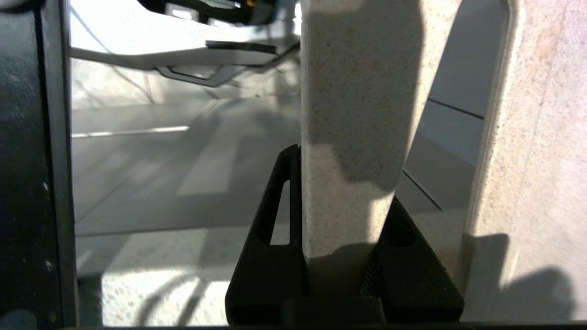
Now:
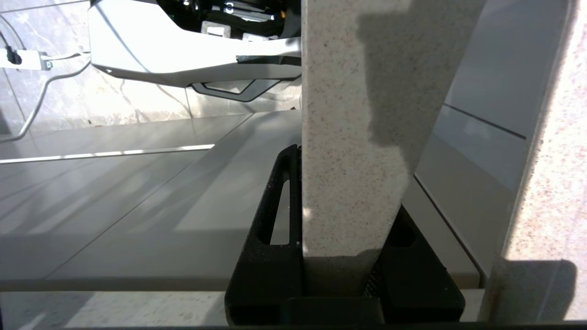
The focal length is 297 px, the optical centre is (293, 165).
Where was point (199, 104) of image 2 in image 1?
[159, 89]
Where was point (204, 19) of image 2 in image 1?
[169, 1]
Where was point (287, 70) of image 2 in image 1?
[255, 57]
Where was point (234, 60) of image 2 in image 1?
[203, 45]
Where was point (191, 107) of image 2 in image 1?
[151, 92]
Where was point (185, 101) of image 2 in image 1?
[145, 85]
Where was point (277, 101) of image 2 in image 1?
[241, 88]
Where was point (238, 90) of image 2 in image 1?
[203, 75]
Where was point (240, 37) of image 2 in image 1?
[206, 22]
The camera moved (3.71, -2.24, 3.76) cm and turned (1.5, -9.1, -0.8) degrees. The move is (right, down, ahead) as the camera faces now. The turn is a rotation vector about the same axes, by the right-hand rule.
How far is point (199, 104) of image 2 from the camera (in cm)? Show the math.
In image 1: (159, 89)
Lens distortion: small
Without the rotation = (159, 89) rotated by (-1.5, 9.1, 0.8) degrees = (214, 100)
Shift in x = 214 − 199 = 15 px
Pixels from centre = 214 − 293 = -79 px
Depth = (focal length × move right − pixels from centre × move ahead) / shift = (297 × 3.71 − (-79) × 3.76) / 15 = (1101.87 − (-297.04)) / 15 = 1398.91 / 15 = 93.3 cm
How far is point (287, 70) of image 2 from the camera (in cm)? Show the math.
In image 1: (255, 57)
Lens distortion: small
Without the rotation = (255, 57) rotated by (-1.5, 9.1, 0.8) degrees = (304, 66)
Shift in x = 304 − 287 = 17 px
Pixels from centre = 304 − 293 = 11 px
Depth = (focal length × move right − pixels from centre × move ahead) / shift = (297 × 3.71 − 11 × 3.76) / 17 = (1101.87 − 41.36) / 17 = 1060.51 / 17 = 62.4 cm
